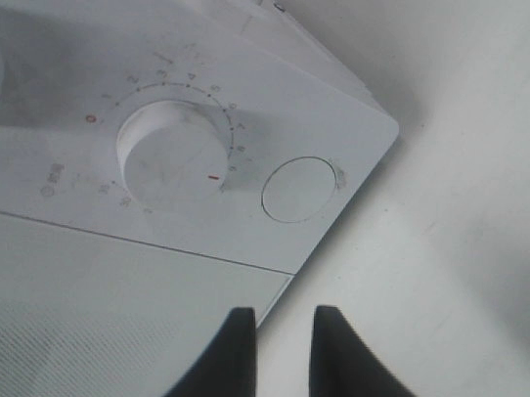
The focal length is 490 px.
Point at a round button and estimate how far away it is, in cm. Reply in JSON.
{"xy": [300, 190], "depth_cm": 21.9}
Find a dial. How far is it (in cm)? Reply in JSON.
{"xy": [174, 157], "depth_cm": 17.0}
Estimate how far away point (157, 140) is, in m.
0.164
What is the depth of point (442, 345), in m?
0.194
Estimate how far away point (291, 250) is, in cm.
24.3
